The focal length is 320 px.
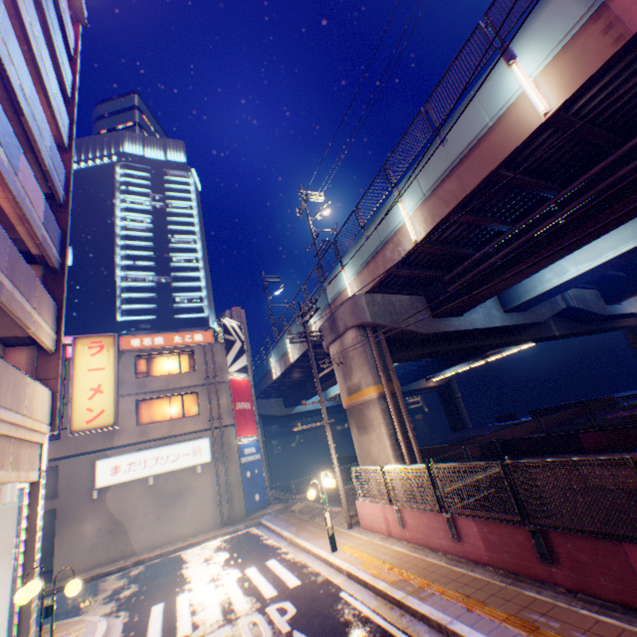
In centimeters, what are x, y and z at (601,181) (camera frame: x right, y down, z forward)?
(845, -409, 951)

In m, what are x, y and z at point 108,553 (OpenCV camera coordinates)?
(-11.11, 12.48, 16.89)

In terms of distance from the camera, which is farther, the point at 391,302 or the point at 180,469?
the point at 180,469

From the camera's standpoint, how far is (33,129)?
33.7ft

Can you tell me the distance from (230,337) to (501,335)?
62.3 ft

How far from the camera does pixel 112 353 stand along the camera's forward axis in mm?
11664

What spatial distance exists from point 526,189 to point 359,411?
1063cm

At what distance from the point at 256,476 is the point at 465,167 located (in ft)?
72.2

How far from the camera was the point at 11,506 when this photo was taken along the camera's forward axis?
912cm

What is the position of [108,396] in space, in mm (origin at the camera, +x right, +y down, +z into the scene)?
(-7287, 2718, 11078)

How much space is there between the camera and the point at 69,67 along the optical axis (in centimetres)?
1522

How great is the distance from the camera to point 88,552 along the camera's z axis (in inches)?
654

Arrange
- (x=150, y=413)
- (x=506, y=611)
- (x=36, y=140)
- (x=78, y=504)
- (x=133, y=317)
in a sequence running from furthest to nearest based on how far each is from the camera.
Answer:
1. (x=133, y=317)
2. (x=150, y=413)
3. (x=78, y=504)
4. (x=36, y=140)
5. (x=506, y=611)

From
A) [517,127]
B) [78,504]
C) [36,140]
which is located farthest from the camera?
[78,504]

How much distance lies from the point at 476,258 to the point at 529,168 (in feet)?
13.3

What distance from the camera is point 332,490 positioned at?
840 inches

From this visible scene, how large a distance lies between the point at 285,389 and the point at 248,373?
10089 millimetres

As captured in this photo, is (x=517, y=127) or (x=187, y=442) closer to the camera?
(x=517, y=127)

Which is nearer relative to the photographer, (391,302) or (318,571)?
(318,571)

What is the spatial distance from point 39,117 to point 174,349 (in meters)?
14.6

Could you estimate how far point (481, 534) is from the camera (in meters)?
7.38

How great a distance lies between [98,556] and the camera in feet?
54.7

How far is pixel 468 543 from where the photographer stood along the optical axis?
7.73 metres
